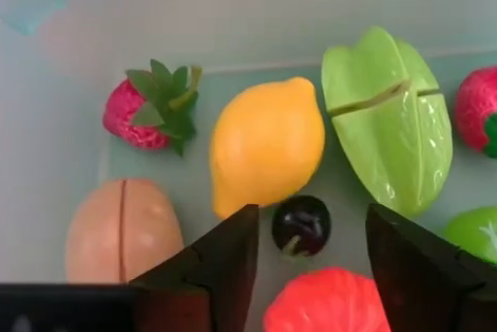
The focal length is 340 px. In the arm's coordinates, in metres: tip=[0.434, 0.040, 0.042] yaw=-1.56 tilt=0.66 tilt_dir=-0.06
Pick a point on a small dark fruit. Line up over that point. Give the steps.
Small dark fruit: pixel (302, 225)
Spot straight below the gripper: (305, 229)
Offset right in the image ≈ -0.001 m
Offset up in the image ≈ 0.002 m
Image right, in the arm's axes = (cos(yaw), sin(yaw)) = (cos(-1.56), sin(-1.56)) = (0.011, -1.000)
Image up, in the arm's axes = (-sin(yaw), cos(yaw)) = (1.000, 0.011)
Move = offset right × image right + offset up × image up = -0.001 × (0.011, -1.000) + 0.002 × (1.000, 0.011) = (0.002, 0.001) m
Target = tip + move = (0.434, 0.040) + (0.002, 0.001) = (0.436, 0.041) m
Length of the move = √(0.002² + 0.001²) = 0.002 m
Lined up before the move (within 0.02 m)? 0.002 < 0.02, so yes
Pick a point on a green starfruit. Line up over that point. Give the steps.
Green starfruit: pixel (386, 114)
Spot straight below the gripper: (305, 229)
Offset right in the image ≈ 0.029 m
Offset up in the image ≈ 0.041 m
Image right, in the arm's axes = (cos(yaw), sin(yaw)) = (cos(-1.56), sin(-1.56)) = (0.011, -1.000)
Image up, in the arm's axes = (-sin(yaw), cos(yaw)) = (1.000, 0.011)
Move = offset right × image right + offset up × image up = 0.029 × (0.011, -1.000) + 0.041 × (1.000, 0.011) = (0.041, -0.029) m
Target = tip + move = (0.434, 0.040) + (0.041, -0.029) = (0.475, 0.011) m
Length of the move = √(0.041² + (-0.029)²) = 0.050 m
Lined up before the move (within 0.02 m)? 0.050 ≥ 0.02, so no
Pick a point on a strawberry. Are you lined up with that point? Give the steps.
Strawberry: pixel (149, 109)
Spot straight below the gripper: (305, 229)
Offset right in the image ≈ -0.062 m
Offset up in the image ≈ 0.044 m
Image right, in the arm's axes = (cos(yaw), sin(yaw)) = (cos(-1.56), sin(-1.56)) = (0.011, -1.000)
Image up, in the arm's axes = (-sin(yaw), cos(yaw)) = (1.000, 0.011)
Move = offset right × image right + offset up × image up = -0.062 × (0.011, -1.000) + 0.044 × (1.000, 0.011) = (0.043, 0.062) m
Target = tip + move = (0.434, 0.040) + (0.043, 0.062) = (0.477, 0.102) m
Length of the move = √(0.043² + 0.062²) = 0.075 m
Lined up (within 0.02 m)? 0.075 ≥ 0.02, so no
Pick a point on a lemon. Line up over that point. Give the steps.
Lemon: pixel (265, 146)
Spot straight below the gripper: (305, 229)
Offset right in the image ≈ -0.016 m
Offset up in the image ≈ 0.027 m
Image right, in the arm's axes = (cos(yaw), sin(yaw)) = (cos(-1.56), sin(-1.56)) = (0.011, -1.000)
Image up, in the arm's axes = (-sin(yaw), cos(yaw)) = (1.000, 0.011)
Move = offset right × image right + offset up × image up = -0.016 × (0.011, -1.000) + 0.027 × (1.000, 0.011) = (0.027, 0.016) m
Target = tip + move = (0.434, 0.040) + (0.027, 0.016) = (0.461, 0.056) m
Length of the move = √(0.027² + 0.016²) = 0.031 m
Lined up before the move (within 0.02 m)? 0.031 ≥ 0.02, so no
